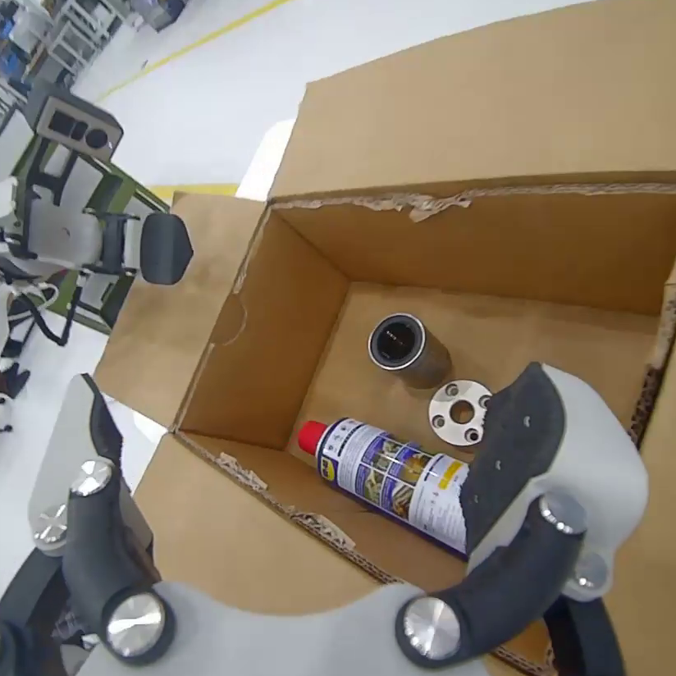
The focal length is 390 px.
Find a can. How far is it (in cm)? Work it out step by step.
Location: (399, 475)
Edges: (375, 508), (409, 444)
Span in pixels = √((409 − 375)² + (508 − 444)²) = 72 px
True span ≈ 5.7 cm
Distance from the camera = focal length × true span ÷ span in pixels = 390 × 5.7 ÷ 72 = 30.9 cm
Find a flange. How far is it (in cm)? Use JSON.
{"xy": [459, 413], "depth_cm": 33.4}
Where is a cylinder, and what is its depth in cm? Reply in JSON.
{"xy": [402, 349], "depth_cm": 35.1}
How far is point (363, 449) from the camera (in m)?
0.323
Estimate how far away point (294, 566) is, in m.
0.224
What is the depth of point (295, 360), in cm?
43.0
